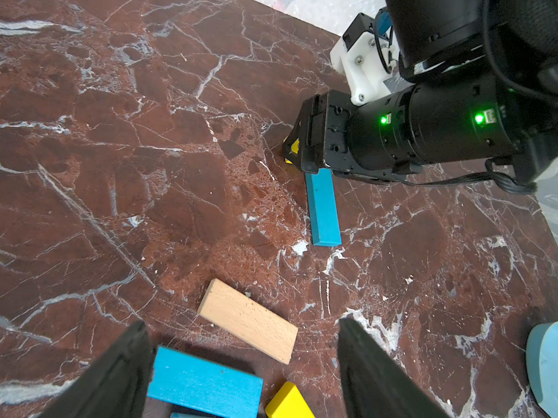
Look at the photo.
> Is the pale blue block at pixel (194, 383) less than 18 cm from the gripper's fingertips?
Yes
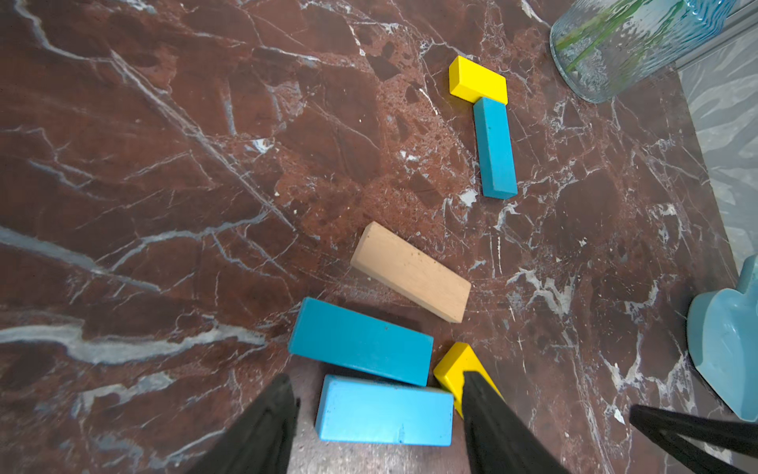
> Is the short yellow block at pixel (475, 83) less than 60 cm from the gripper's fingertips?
Yes
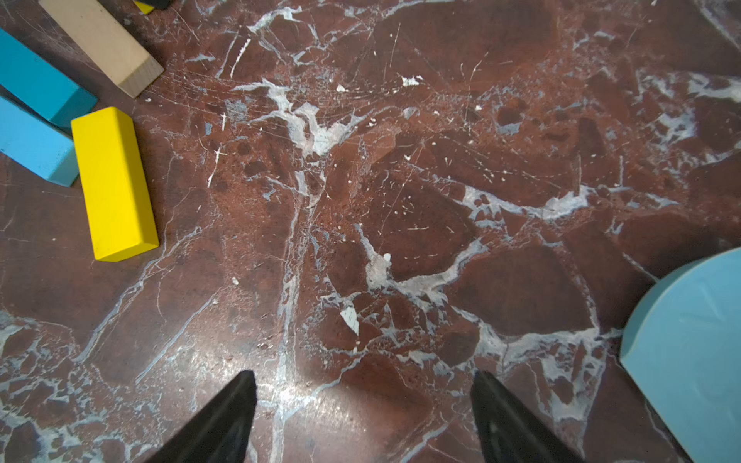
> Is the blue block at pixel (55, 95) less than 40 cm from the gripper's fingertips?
Yes
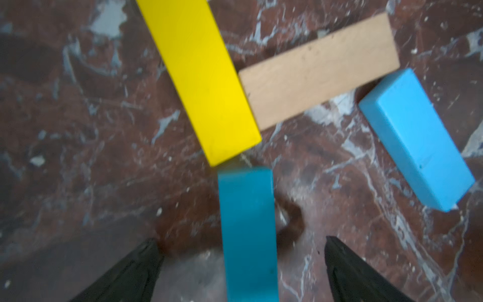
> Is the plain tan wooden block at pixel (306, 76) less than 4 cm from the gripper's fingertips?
No
